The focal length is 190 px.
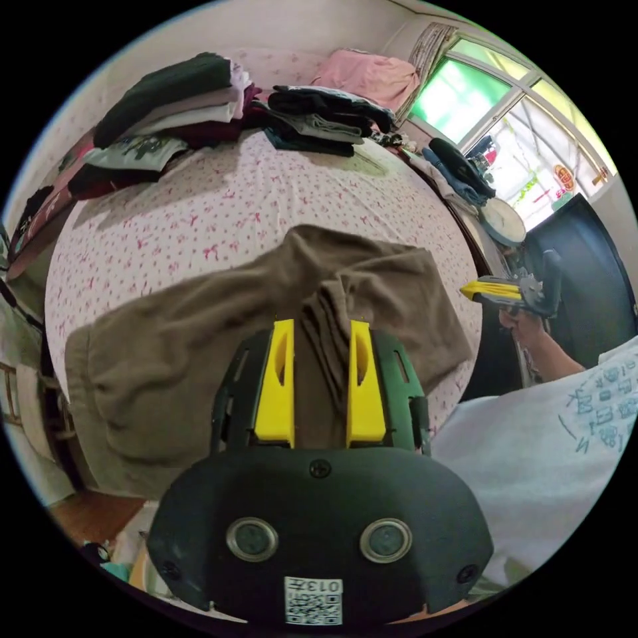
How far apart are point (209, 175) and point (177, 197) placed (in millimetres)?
87

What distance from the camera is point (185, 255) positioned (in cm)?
21.7

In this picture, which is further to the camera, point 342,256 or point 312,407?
point 342,256

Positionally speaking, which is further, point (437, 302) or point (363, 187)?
point (363, 187)

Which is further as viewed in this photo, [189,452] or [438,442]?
[438,442]

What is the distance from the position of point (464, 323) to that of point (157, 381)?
563mm

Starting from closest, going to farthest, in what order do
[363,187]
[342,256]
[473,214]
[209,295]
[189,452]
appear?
1. [189,452]
2. [209,295]
3. [342,256]
4. [363,187]
5. [473,214]

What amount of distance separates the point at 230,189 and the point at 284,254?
20.8 cm

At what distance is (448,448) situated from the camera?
0.213 metres

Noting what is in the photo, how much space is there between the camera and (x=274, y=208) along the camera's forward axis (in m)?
0.289

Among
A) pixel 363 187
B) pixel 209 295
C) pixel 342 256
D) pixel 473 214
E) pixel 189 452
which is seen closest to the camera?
pixel 189 452

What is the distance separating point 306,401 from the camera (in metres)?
0.198

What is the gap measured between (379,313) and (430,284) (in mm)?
152

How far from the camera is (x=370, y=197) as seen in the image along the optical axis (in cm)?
39.5

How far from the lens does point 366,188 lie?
0.405 meters

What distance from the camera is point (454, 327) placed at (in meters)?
0.324

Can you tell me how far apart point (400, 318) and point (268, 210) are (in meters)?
0.288

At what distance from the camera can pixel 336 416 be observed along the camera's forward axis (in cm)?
20.3

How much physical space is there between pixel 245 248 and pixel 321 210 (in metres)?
0.172

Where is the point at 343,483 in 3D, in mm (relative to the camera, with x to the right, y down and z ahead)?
(6, 45, 42)

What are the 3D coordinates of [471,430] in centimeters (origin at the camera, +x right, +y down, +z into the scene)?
(24.8, 17.6, 21.7)

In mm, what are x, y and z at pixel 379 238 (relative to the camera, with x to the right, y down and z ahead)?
(118, -176, 348)

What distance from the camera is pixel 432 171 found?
54.8cm
